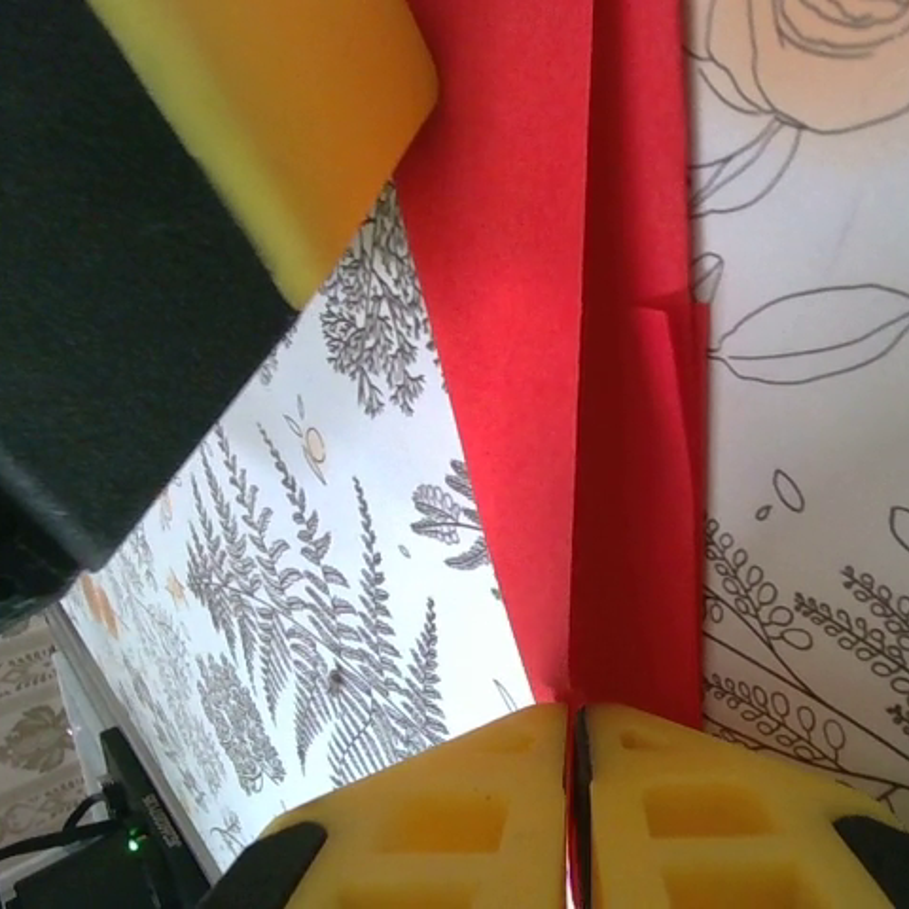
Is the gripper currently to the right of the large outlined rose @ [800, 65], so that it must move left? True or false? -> False.
